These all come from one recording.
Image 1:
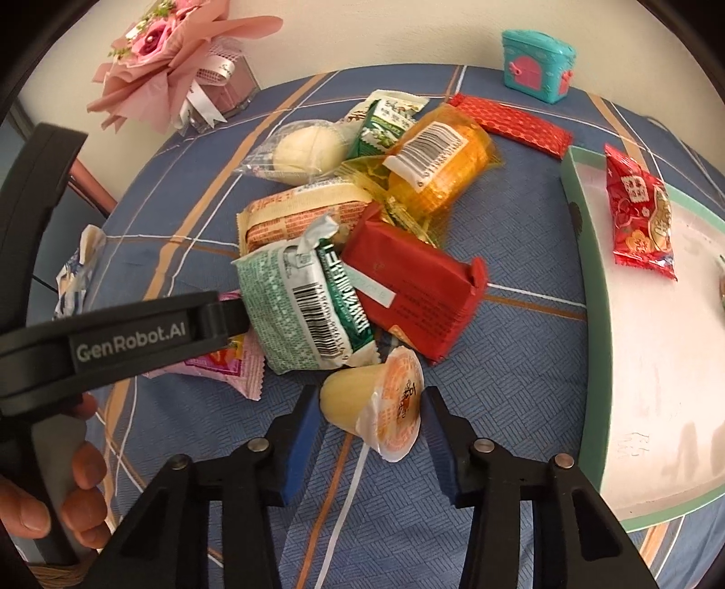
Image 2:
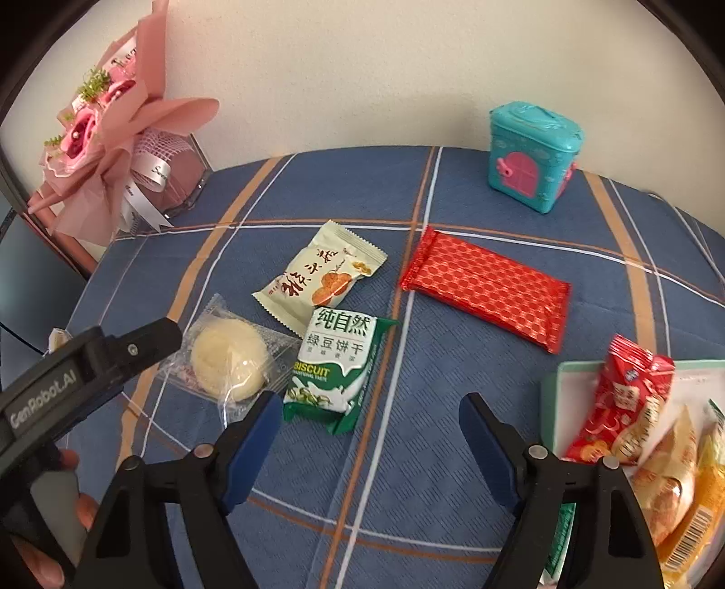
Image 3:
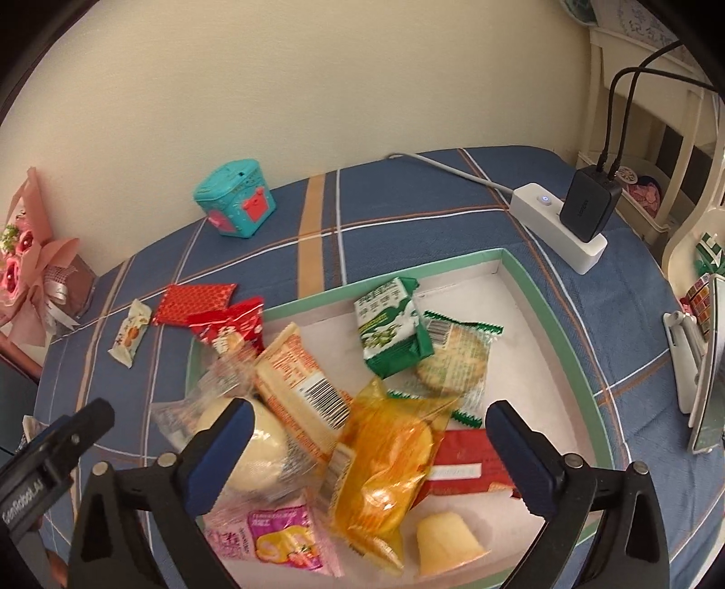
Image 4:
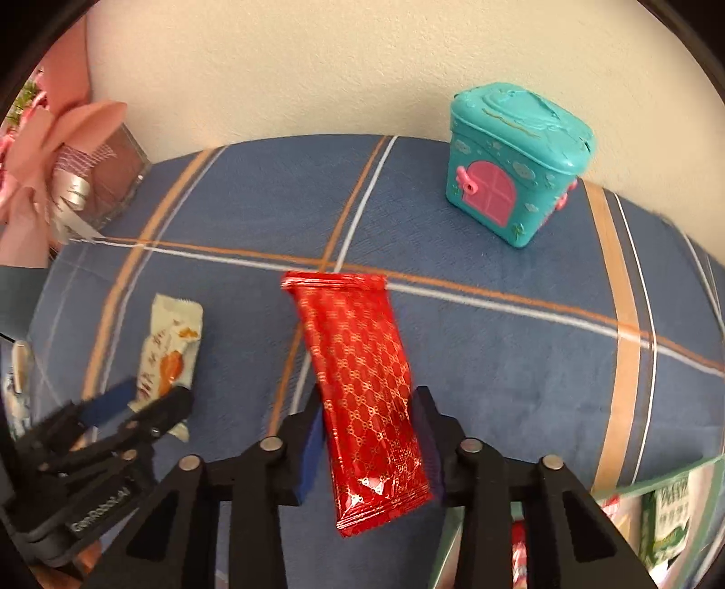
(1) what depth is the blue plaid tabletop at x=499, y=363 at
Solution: About 5.2 inches.
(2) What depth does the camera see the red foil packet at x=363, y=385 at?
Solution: About 4.5 inches.
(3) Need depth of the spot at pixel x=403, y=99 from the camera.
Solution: About 6.9 inches.
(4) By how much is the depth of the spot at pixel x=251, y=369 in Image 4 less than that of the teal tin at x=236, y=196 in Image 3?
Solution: 5.3 inches.
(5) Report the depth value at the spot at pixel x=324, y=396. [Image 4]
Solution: About 4.1 inches.
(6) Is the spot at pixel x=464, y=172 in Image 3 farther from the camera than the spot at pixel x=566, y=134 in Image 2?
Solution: Yes.
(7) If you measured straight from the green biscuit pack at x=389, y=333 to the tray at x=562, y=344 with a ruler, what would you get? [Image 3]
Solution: About 5.0 inches.
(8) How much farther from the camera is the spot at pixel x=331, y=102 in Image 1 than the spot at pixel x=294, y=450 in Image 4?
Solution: 7.3 inches.
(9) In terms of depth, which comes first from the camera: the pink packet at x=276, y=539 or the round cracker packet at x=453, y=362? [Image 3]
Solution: The pink packet.
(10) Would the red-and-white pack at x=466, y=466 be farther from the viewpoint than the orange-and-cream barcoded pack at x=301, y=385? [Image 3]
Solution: No.
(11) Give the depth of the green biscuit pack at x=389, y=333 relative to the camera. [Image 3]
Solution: About 6.8 inches.
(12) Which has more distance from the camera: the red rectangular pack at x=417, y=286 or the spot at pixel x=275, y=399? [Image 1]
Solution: The spot at pixel x=275, y=399.
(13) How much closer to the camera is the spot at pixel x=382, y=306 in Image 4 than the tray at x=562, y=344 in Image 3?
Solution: 1.0 inches.
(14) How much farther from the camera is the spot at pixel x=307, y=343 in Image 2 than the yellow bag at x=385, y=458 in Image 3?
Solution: 1.5 inches.
